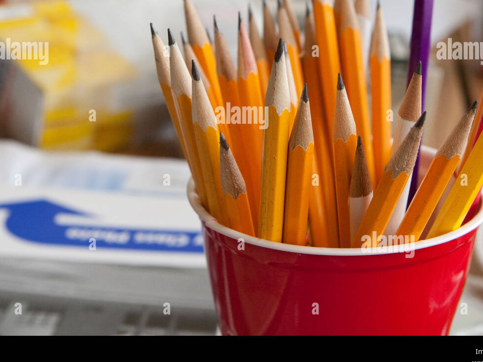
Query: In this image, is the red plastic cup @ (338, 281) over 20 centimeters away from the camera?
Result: yes
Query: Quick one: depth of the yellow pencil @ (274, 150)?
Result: 30.5 centimeters
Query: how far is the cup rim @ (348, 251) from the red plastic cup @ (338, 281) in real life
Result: 1.5 centimeters
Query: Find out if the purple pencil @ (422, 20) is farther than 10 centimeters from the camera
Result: yes
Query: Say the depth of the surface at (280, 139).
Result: 30.4 centimeters
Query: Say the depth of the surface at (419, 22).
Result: 33.6 centimeters
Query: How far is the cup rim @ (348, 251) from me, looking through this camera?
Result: 30.6 centimeters
